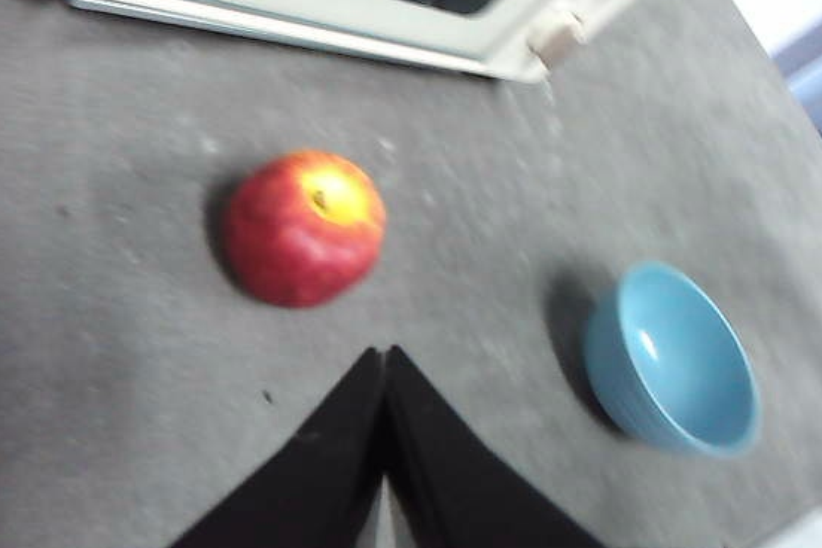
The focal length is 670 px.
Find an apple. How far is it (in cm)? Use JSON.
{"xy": [303, 227], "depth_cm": 29.5}
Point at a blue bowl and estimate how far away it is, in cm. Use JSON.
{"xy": [666, 361], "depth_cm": 47.5}
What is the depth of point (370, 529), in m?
0.100
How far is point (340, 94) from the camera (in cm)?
44.9
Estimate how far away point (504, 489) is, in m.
0.074
